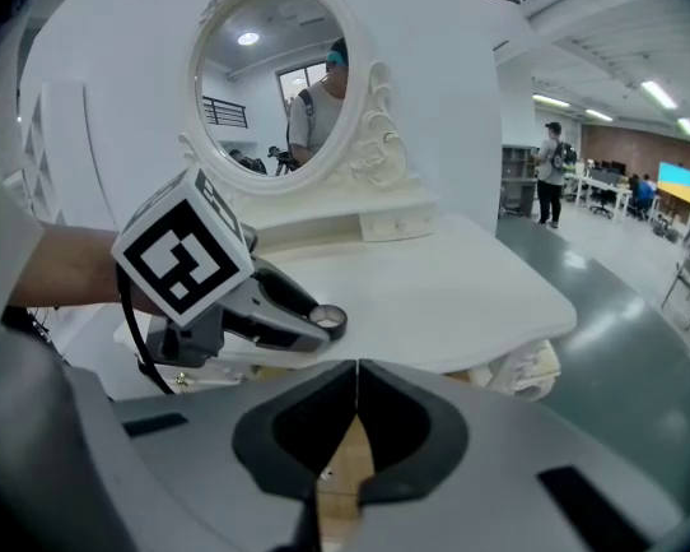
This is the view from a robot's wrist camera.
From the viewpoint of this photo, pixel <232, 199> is 52.5 centimeters away.
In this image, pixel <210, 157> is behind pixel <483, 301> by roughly 22.4 centimeters.
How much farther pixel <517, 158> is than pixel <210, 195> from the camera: 206.5 centimeters.
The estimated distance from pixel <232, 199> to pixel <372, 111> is 46.9 centimeters.
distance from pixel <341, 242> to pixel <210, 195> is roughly 38.3 centimeters
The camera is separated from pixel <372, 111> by 36.3 centimeters.
